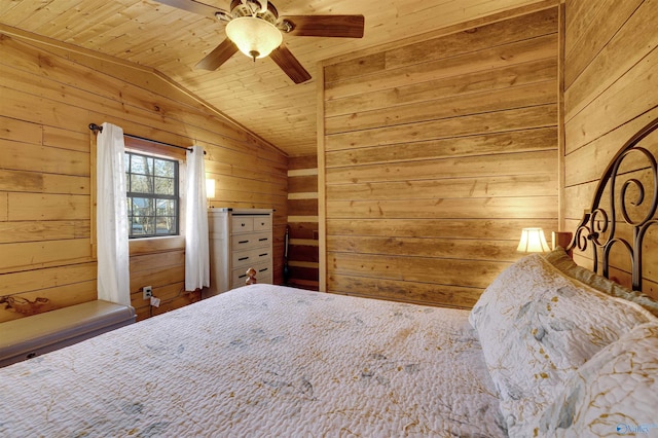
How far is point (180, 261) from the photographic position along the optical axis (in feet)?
11.0

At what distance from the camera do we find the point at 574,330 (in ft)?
2.01

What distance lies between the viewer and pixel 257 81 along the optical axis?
10.3 feet

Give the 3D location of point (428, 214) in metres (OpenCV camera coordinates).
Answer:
(0.88, -0.04, 2.49)

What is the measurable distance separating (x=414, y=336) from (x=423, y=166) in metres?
1.71

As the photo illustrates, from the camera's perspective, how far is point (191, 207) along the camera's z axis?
3297mm

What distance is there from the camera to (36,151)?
2.23 metres

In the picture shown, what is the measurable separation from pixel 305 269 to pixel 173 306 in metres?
2.37

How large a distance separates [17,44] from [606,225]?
153 inches

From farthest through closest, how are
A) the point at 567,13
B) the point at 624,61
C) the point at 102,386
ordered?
the point at 567,13, the point at 624,61, the point at 102,386

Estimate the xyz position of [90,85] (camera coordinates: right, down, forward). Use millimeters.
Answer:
(-2166, -1212, 2551)

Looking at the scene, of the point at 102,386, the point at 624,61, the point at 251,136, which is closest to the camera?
the point at 102,386

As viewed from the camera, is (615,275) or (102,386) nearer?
(102,386)

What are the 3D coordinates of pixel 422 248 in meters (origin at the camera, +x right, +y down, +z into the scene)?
(0.84, 0.26, 2.52)

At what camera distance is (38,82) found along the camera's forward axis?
2.24 metres

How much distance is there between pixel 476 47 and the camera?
2.30 m

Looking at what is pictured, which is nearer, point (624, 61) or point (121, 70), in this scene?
point (624, 61)

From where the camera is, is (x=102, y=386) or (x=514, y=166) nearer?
(x=102, y=386)

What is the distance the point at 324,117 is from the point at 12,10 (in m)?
2.36

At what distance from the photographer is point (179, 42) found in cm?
254

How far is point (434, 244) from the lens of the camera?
8.11ft

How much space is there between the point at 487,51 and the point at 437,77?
0.40 metres

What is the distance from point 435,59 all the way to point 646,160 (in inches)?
72.3
